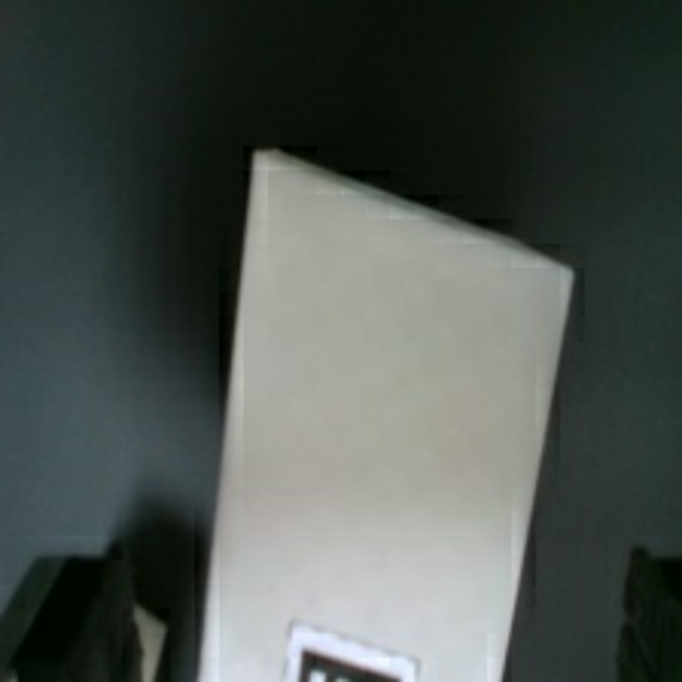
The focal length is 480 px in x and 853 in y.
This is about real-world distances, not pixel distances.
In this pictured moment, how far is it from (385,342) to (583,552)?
0.245 ft

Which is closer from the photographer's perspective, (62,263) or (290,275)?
(290,275)

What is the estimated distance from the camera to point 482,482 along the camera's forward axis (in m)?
0.091

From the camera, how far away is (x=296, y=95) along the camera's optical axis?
0.112m

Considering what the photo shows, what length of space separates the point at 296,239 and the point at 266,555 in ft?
0.113

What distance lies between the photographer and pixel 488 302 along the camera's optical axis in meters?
0.087

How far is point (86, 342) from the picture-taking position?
0.117 m

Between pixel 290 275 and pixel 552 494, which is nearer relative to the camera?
pixel 290 275

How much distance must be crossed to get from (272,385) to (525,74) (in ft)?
0.237

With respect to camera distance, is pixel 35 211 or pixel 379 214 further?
pixel 35 211

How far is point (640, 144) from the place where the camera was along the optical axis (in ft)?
0.377

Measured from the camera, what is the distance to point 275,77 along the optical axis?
0.364ft

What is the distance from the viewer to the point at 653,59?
113 millimetres

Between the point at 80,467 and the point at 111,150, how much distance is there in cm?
4.5

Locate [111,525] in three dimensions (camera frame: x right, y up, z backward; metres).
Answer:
(-0.060, -0.027, -0.123)

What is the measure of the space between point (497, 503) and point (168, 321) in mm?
79

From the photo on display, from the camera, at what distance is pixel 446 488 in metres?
0.091

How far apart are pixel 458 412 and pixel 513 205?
0.041 m

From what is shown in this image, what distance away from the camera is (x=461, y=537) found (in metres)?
0.092

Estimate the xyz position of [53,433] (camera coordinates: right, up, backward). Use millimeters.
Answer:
(-72, -14, -119)

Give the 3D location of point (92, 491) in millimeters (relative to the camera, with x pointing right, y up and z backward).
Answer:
(-64, -22, -121)
